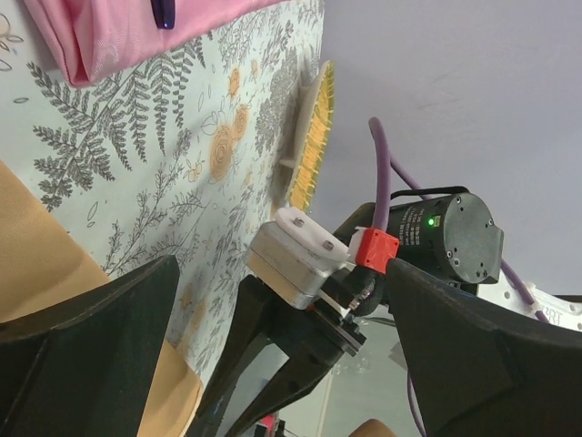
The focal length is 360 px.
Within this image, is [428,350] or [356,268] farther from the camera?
[356,268]

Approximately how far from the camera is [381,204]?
21.4 centimetres

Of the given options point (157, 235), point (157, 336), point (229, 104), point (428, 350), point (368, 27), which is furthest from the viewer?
point (368, 27)

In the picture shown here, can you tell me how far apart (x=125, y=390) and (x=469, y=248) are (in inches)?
7.69

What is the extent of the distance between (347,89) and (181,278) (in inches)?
19.57

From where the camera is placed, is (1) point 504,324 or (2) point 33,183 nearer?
(1) point 504,324

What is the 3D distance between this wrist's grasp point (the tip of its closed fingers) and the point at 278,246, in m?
0.022

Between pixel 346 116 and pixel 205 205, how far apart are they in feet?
1.519

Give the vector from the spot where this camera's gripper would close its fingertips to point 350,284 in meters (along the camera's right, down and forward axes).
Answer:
(0.034, 0.013, 0.025)

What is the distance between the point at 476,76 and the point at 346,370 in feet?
8.700

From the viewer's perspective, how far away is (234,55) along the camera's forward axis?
10.54 inches

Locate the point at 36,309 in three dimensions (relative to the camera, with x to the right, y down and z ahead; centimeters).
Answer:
(-9.7, 3.4, 13.8)

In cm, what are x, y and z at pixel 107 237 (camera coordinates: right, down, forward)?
(-8.7, 0.8, 17.6)

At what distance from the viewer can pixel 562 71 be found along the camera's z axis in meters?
0.518

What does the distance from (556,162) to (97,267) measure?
71.5 centimetres

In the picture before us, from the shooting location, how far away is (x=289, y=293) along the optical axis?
0.173 m

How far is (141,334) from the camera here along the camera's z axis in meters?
0.113

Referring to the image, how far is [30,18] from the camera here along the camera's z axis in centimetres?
11.5

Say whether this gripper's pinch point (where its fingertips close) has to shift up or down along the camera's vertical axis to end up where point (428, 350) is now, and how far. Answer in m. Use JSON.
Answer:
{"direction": "down", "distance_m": 0.021}

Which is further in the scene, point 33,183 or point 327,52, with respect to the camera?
point 327,52

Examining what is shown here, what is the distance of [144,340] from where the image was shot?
11.6 centimetres

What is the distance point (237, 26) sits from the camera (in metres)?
0.262

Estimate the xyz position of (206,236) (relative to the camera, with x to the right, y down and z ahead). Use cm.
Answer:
(-6.3, 1.2, 29.5)

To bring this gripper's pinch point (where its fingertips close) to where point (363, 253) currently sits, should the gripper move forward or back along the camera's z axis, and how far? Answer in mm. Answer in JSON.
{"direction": "forward", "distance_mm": 31}

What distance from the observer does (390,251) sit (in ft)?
0.623

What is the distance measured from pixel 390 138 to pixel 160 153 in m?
0.549

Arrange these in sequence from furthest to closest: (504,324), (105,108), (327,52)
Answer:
1. (327,52)
2. (105,108)
3. (504,324)
